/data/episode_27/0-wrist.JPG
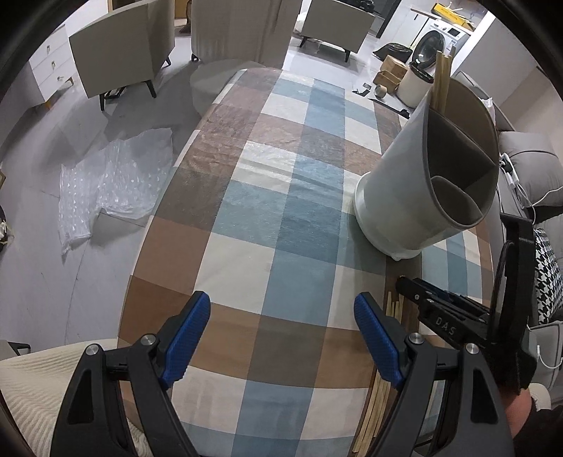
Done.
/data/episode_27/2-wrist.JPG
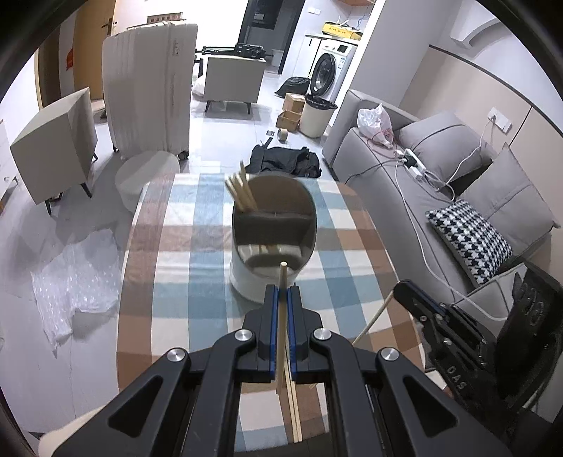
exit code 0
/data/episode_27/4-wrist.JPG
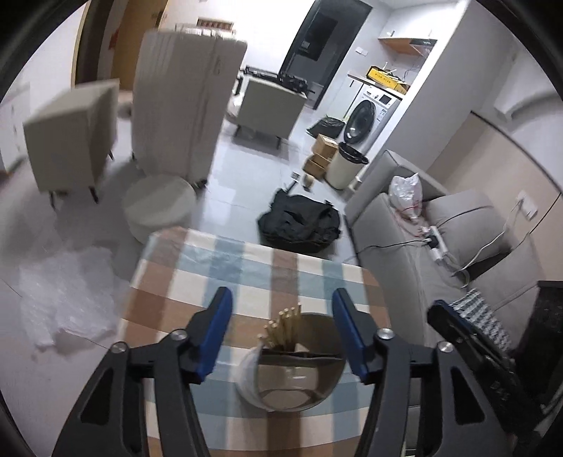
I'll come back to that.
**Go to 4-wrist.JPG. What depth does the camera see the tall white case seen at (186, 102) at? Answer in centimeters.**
about 59.1cm

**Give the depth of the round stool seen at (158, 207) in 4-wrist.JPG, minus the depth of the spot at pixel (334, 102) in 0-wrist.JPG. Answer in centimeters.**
33.2cm

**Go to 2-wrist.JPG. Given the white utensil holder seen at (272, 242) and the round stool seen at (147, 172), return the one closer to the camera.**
the white utensil holder

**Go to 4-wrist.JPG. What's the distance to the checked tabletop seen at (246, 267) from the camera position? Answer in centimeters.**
about 44.6cm

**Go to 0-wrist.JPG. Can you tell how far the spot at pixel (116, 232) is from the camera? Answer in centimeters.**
about 49.1cm

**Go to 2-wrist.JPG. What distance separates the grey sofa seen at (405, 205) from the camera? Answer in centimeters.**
about 69.3cm

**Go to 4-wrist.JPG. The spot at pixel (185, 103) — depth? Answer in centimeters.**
about 59.0cm

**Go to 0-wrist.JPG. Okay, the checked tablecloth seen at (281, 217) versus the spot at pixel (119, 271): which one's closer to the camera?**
the checked tablecloth seen at (281, 217)

